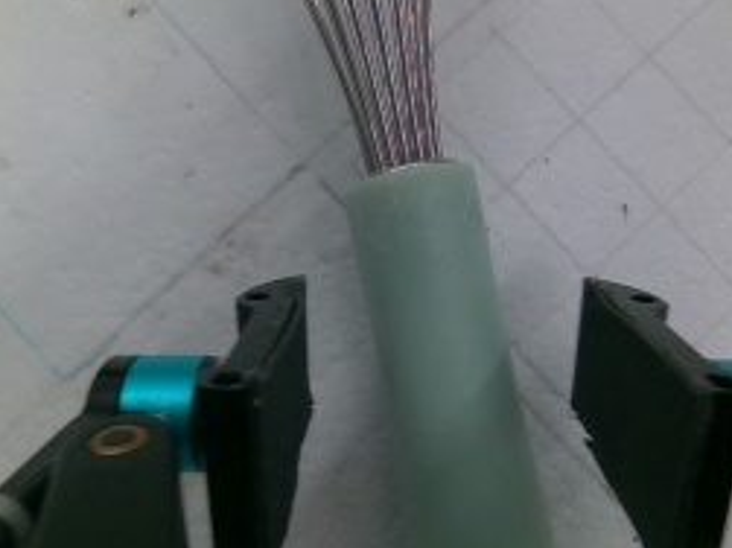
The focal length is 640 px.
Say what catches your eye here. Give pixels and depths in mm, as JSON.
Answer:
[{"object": "pale green handle", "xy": [435, 310], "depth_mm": 99}]

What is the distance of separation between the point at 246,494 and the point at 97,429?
1.6cm

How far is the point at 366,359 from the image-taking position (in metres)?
0.122

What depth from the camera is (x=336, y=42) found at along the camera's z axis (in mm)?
120

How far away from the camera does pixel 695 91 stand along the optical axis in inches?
4.94

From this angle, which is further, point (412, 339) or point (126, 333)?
point (126, 333)

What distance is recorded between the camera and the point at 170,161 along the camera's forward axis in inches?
5.03

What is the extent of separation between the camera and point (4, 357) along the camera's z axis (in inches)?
4.91

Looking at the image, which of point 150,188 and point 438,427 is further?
point 150,188

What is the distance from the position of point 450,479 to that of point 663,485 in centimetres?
3.1

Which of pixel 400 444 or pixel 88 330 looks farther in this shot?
pixel 88 330

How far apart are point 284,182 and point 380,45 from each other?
0.033 m

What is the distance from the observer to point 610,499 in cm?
11.8

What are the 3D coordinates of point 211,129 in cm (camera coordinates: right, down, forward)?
(-3.1, -2.9, 12.8)

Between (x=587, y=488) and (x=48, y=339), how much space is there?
0.355 feet

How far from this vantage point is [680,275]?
0.122 metres

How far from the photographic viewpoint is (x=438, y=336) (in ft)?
0.326

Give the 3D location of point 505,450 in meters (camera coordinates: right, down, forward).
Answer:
(0.020, 0.025, 0.090)
